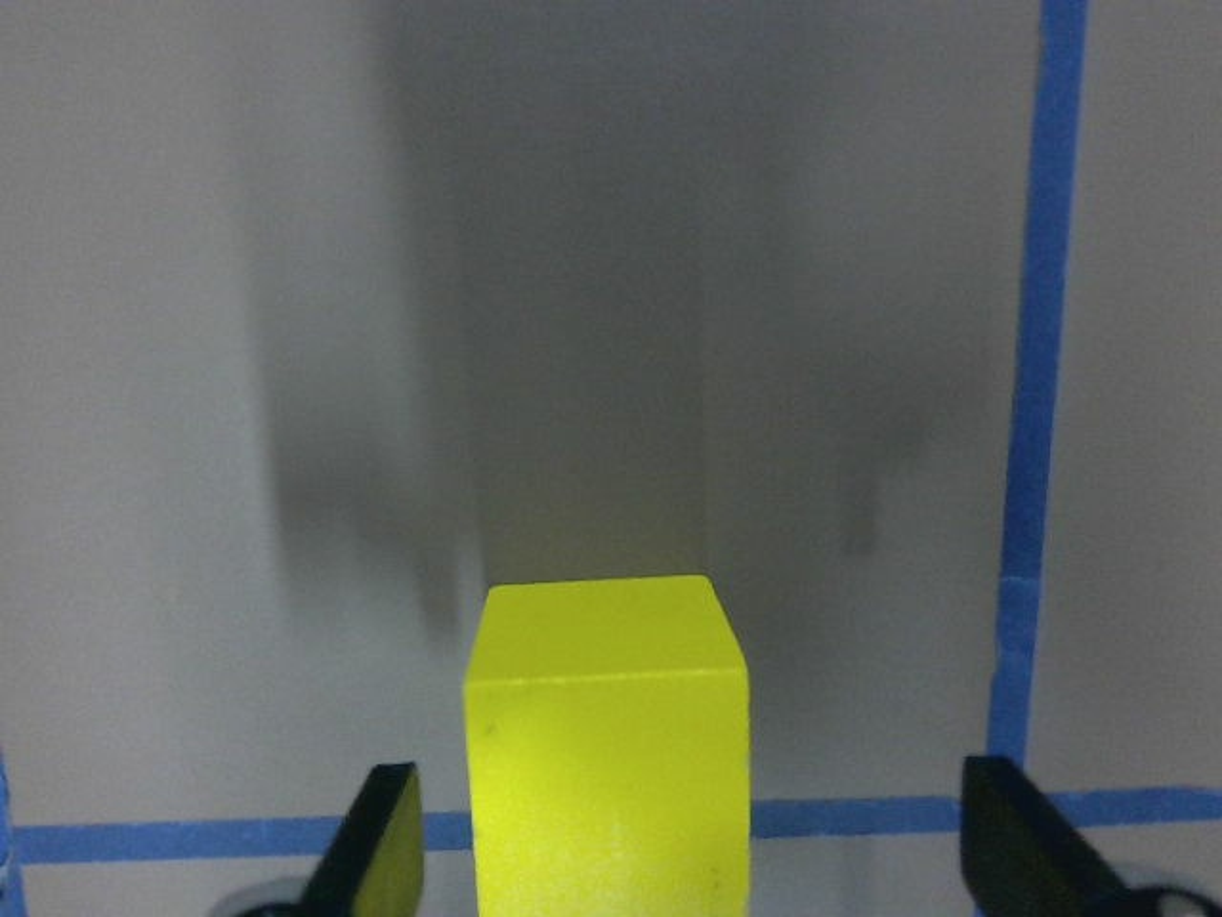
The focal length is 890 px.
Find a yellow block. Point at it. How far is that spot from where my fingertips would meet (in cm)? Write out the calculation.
Where the fingertips would meet: pixel (684, 779), depth ≈ 16.0 cm
Yellow block: pixel (604, 692), depth ≈ 15.4 cm
Ahead = object depth − fingertip depth = 15.4 − 16.0 = -0.6 cm
Right of the fingertips ≈ -1.4 cm
Down from the fingertips ≈ -1.7 cm
Distance = √(ahead² + right² + down²) = √((-0.6)² + (-1.4)² + (-1.7)²) = 2.3 cm
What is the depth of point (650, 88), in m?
0.18
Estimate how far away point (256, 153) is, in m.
0.18
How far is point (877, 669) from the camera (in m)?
0.21
